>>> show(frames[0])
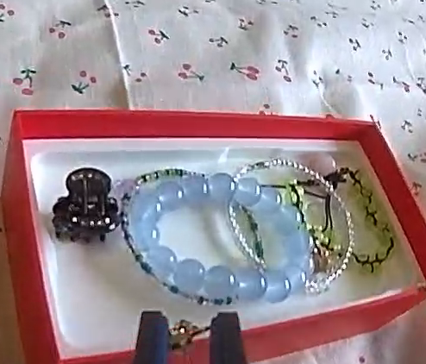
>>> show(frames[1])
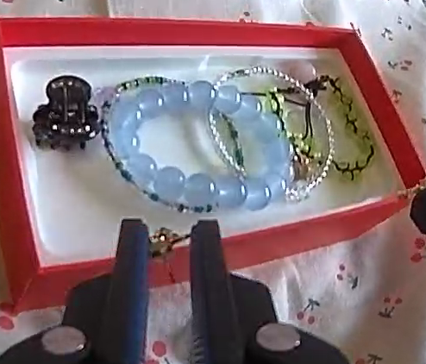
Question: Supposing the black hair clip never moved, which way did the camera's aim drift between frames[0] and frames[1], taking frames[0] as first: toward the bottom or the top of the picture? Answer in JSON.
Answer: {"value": "the bottom"}

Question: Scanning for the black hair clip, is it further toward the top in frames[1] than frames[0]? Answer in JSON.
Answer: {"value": "yes"}

